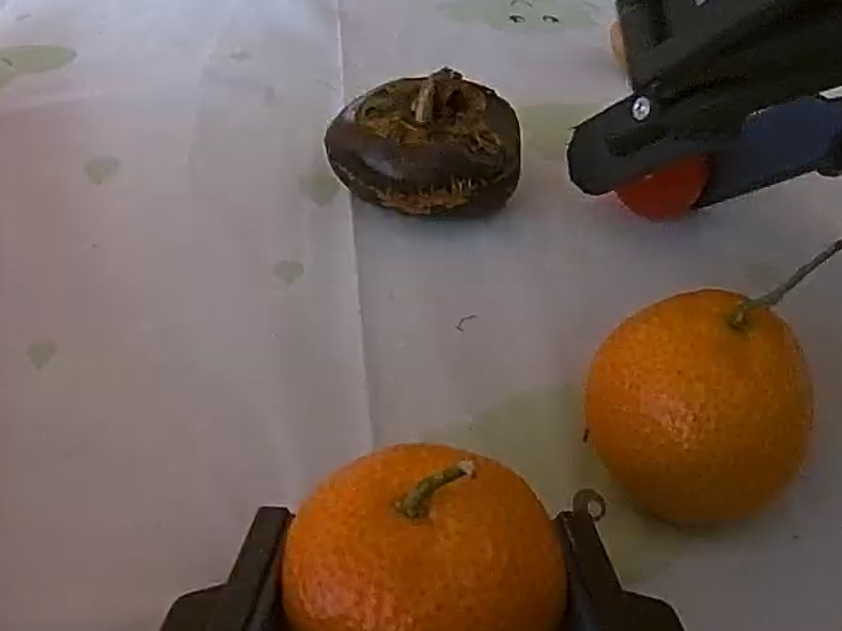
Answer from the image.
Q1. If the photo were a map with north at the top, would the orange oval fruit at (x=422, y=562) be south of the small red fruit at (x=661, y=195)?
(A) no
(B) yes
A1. (B) yes

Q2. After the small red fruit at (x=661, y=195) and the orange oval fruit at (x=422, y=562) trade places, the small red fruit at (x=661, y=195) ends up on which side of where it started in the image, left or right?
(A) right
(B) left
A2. (B) left

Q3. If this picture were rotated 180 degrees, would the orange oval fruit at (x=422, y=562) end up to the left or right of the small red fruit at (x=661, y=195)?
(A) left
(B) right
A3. (B) right

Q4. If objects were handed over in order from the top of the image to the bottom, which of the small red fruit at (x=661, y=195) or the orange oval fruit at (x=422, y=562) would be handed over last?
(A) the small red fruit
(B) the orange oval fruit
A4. (B) the orange oval fruit

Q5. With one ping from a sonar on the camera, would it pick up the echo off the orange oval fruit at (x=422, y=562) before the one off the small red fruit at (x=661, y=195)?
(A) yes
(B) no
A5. (A) yes

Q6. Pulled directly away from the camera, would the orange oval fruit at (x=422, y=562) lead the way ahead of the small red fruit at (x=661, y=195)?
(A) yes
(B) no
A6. (B) no

